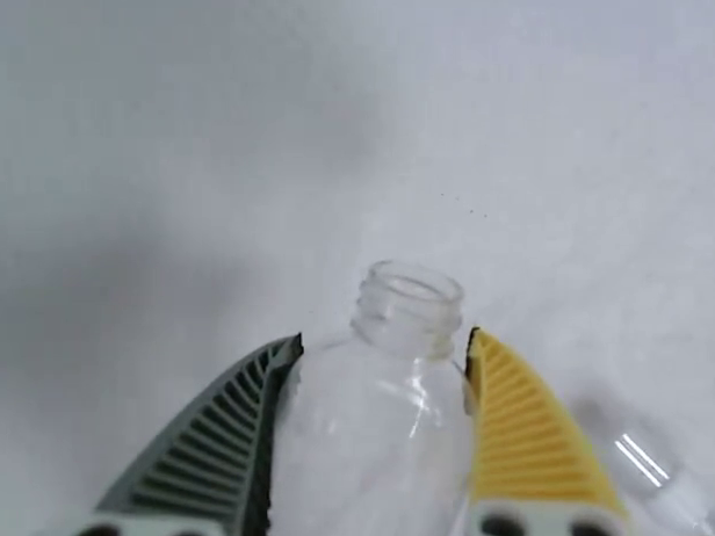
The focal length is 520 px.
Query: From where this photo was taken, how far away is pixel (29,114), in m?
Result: 0.18
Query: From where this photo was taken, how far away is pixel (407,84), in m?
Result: 0.18
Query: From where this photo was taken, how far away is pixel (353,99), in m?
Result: 0.18
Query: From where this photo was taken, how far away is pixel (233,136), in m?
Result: 0.18
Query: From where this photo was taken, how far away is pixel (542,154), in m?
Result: 0.18
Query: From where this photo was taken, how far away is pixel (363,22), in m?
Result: 0.18
